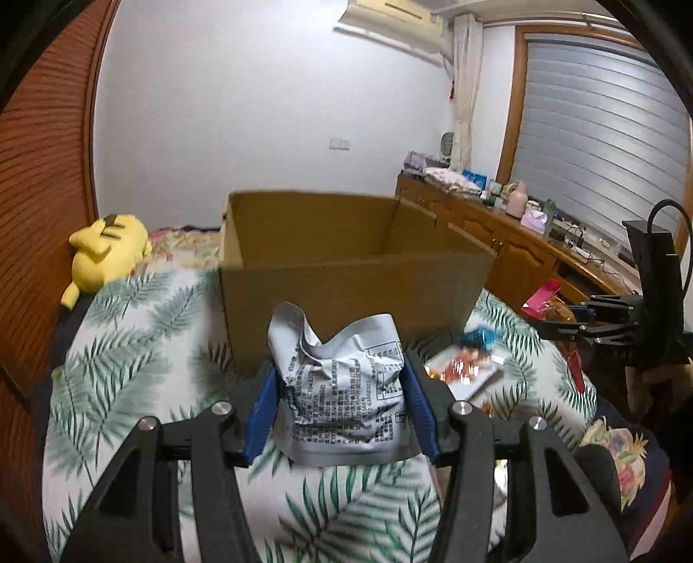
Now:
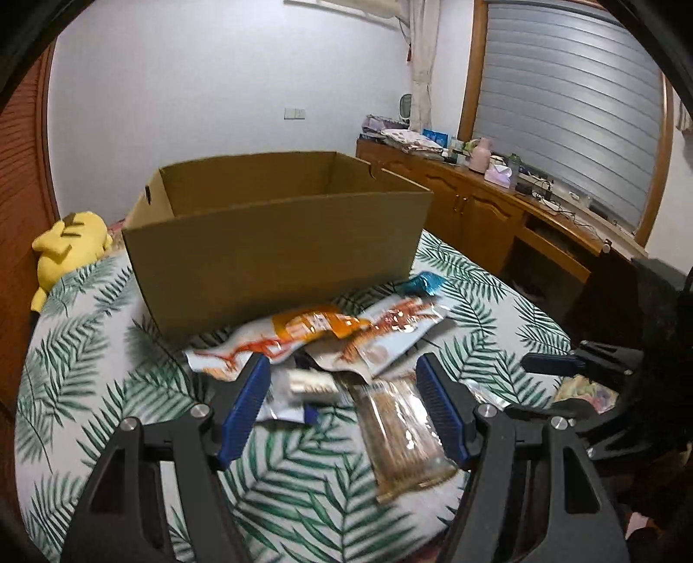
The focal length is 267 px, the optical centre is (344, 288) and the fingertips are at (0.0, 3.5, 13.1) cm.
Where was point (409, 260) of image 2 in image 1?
[467, 314]
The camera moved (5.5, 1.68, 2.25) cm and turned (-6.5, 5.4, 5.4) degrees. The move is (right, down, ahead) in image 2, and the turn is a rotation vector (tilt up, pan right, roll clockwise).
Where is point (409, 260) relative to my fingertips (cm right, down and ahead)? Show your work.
Match in image 1: (467, 314)
Lens distortion: too large to triangulate
Estimated depth ≈ 33.0 cm
Right of the camera ≈ 8.2 cm
Down from the camera ≈ -3.4 cm
Offset = (right, down, depth) - fingertips = (8.2, -3.4, 33.0) - (0.0, 3.5, 13.1) = (8.2, -6.9, 19.9) cm
Between the fingers? no
